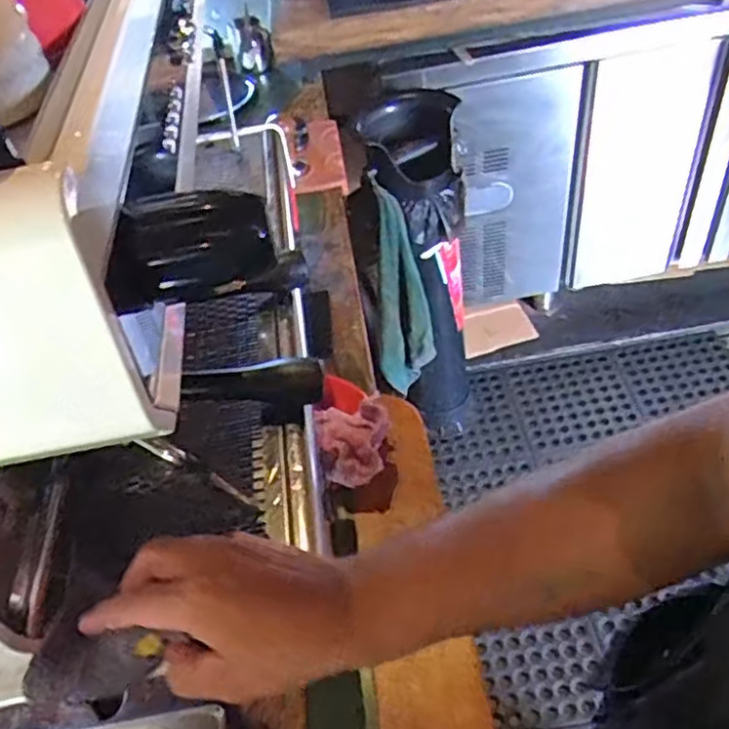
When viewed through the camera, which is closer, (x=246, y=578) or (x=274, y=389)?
(x=246, y=578)

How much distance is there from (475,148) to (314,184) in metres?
0.544

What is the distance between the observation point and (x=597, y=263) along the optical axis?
1.803 m

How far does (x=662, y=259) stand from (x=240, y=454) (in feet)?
5.208

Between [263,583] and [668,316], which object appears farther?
[668,316]

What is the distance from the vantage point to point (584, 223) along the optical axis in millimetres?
1715

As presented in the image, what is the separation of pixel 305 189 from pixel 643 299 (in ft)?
3.952

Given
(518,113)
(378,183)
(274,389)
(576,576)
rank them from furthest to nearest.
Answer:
(518,113), (378,183), (274,389), (576,576)

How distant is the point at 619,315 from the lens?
1851mm

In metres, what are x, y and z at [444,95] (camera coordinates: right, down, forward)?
(0.153, -0.516, 1.292)

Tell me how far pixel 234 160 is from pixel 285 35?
51.7 centimetres

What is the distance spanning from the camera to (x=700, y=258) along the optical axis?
1.782 meters

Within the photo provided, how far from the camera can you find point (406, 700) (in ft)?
1.739

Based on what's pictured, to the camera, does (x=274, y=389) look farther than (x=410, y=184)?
No

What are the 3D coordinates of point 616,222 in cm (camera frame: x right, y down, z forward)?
(64.8, -36.7, 173.5)

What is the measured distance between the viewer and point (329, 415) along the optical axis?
67.4 centimetres

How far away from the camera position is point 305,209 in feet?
3.334

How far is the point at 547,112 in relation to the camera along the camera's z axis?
139.9cm

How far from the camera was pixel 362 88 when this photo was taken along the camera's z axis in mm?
1316

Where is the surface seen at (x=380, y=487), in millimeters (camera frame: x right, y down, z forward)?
(15, 119, 658)

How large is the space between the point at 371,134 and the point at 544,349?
2.794 feet

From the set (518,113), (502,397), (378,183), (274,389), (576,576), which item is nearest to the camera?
(576,576)

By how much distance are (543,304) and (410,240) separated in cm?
68.3
